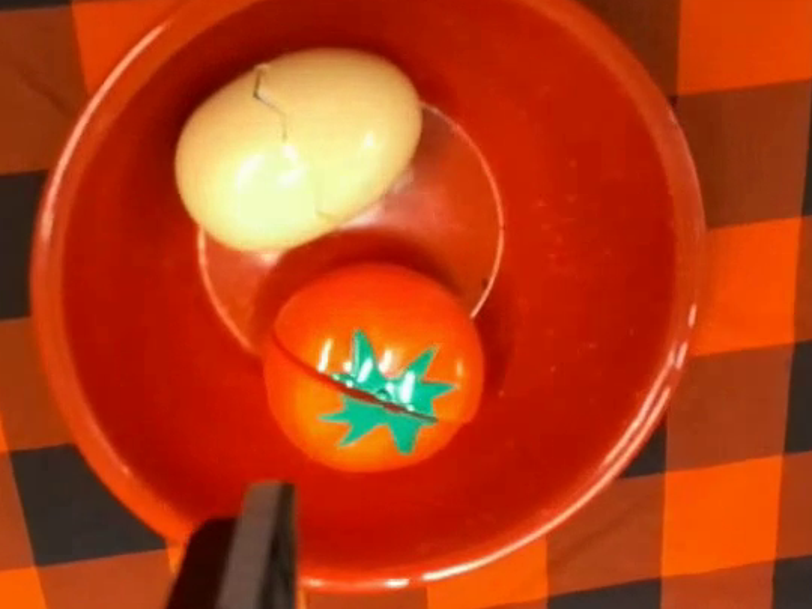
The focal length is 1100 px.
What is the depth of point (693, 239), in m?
0.270
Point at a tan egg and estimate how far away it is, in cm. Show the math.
Location: (299, 148)
Endpoints: (182, 204), (414, 88)
Apparent span = sqrt((414 - 182)^2 + (204 - 88)^2) = 259 px
Physical span: about 6.4 cm
Depth = focal length * physical span / apparent span = 1100 * 6.4 / 259 = 27.2 cm
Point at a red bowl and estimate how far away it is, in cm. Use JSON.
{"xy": [581, 205], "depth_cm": 29.5}
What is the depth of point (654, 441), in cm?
36.1
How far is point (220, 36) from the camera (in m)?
0.256
